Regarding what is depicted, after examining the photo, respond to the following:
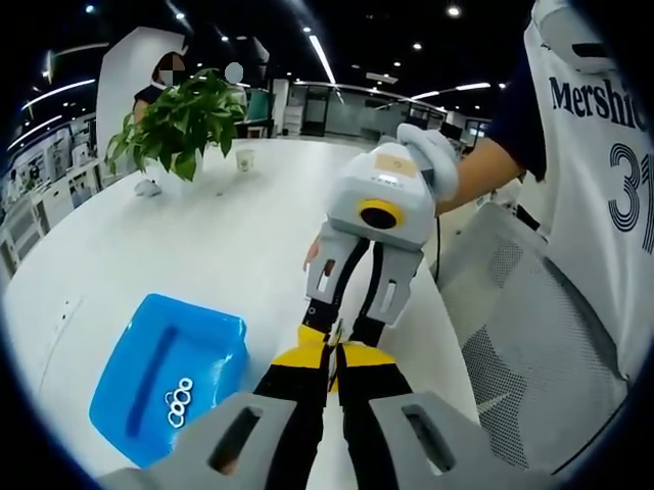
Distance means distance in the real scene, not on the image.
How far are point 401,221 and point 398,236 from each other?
21 millimetres

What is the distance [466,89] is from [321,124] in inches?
158.77

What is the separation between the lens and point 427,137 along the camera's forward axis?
0.125 metres

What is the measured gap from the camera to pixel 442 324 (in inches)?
9.82

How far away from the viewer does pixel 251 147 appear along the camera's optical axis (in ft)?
3.661

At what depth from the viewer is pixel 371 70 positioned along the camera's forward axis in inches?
152.30

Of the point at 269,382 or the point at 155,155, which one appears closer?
the point at 269,382

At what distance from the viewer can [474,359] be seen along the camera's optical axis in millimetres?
212

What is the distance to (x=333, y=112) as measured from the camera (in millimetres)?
5253

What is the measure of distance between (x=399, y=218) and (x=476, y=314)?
23.4cm

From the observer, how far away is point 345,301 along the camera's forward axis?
0.896 ft

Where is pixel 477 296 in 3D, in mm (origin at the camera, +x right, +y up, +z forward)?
(215, -75, 253)

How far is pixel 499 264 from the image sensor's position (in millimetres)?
238

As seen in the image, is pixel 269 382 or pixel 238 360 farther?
pixel 238 360

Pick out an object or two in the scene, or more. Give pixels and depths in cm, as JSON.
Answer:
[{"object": "potted plant", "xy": [185, 116], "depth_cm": 30.8}]

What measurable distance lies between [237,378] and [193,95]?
597 millimetres

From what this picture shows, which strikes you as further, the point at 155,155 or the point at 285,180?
the point at 285,180

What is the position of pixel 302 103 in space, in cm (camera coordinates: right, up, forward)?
(-77.0, 401.9, 511.2)
